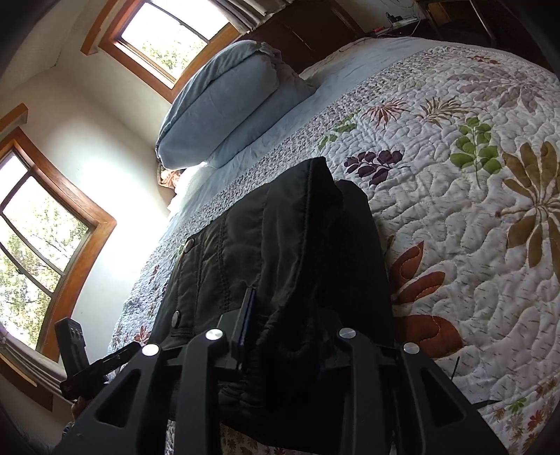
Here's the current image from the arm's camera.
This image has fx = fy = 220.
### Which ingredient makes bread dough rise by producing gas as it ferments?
Yeast

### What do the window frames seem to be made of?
The window frames seem to be made of wood.

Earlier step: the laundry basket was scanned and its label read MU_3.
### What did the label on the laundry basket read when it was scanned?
The laundry basket's label read MU_3.

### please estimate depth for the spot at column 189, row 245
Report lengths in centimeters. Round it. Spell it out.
Twenty-six centimetres.

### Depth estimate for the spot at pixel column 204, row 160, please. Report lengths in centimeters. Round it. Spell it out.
Ninety-nine centimetres.

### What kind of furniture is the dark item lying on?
A bed

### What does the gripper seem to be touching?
A dark piece of cloth

